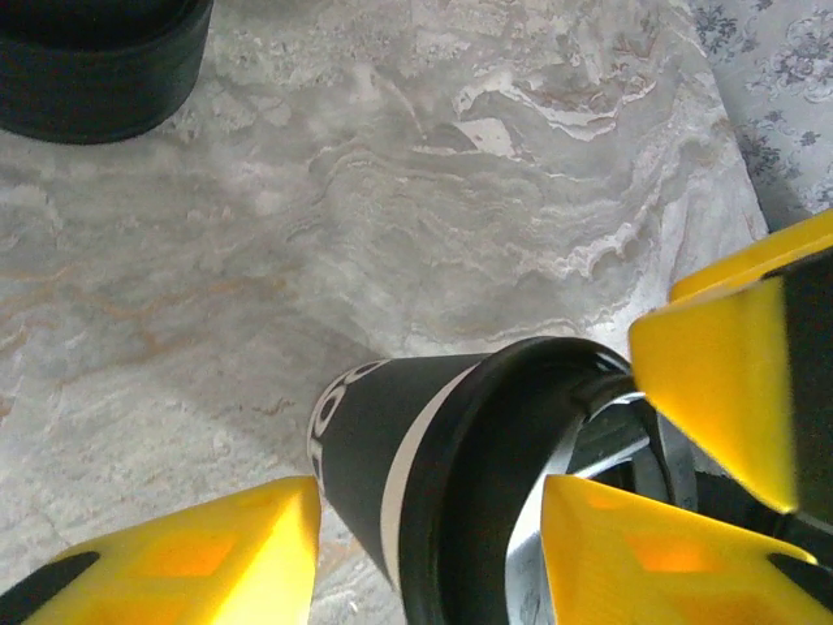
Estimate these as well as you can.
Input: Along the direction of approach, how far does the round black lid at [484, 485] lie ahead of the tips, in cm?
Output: ~1.0 cm
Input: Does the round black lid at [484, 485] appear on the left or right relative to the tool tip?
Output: Right
